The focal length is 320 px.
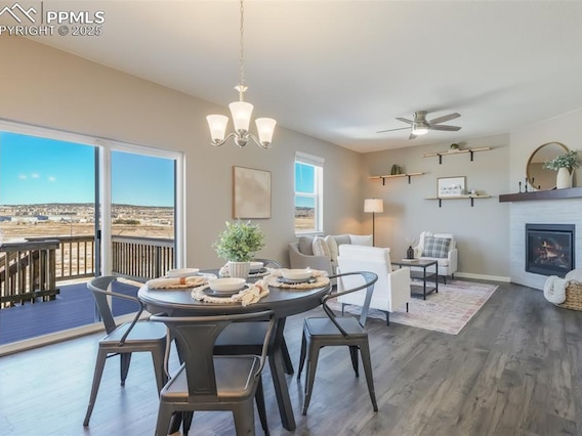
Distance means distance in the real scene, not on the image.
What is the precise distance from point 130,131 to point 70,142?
559mm

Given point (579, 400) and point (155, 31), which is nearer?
point (579, 400)

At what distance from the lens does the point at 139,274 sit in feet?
13.4

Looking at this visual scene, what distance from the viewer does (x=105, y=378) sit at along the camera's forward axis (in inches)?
97.1

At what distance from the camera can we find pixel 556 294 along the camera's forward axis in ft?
13.5

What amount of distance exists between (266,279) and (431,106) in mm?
3587

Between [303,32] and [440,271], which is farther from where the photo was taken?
[440,271]

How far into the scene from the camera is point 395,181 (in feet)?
23.6

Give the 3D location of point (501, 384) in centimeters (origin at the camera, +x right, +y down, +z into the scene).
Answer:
(152, 120, 227)

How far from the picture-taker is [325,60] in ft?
10.1

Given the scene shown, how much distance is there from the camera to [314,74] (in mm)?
3383

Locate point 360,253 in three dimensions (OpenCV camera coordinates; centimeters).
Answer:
(81, 41, 371)

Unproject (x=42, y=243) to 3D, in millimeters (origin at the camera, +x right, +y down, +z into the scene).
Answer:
(-2471, 251, 3333)

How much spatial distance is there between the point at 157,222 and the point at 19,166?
1370mm

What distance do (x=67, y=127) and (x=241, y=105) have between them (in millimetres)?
1951

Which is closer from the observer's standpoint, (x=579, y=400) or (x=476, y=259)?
(x=579, y=400)

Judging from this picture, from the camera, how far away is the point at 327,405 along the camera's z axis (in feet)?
6.76

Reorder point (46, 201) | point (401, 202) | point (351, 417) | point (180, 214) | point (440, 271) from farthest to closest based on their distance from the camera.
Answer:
point (401, 202)
point (440, 271)
point (180, 214)
point (46, 201)
point (351, 417)

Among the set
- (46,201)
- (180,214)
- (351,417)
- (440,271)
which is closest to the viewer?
(351,417)

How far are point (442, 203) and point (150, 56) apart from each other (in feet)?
18.9

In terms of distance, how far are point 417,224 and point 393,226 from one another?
53 centimetres

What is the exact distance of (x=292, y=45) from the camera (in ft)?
9.23

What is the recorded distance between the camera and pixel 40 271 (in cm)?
368
